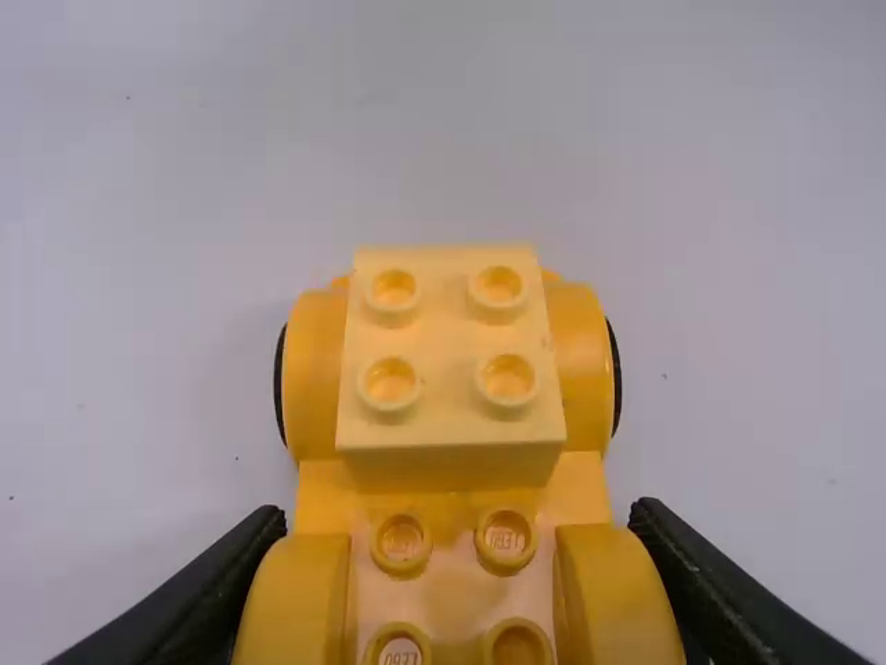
If this image were projected onto a thin translucent screen, which side of the yellow block located at (450, 405) would the black wheel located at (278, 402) seem to be on, right or left, to someone standing behind the screen? -> right
From the camera's view, to catch the black wheel before it topples sideways into the yellow block located at (450, 405), put the support on its left or right side? -> right
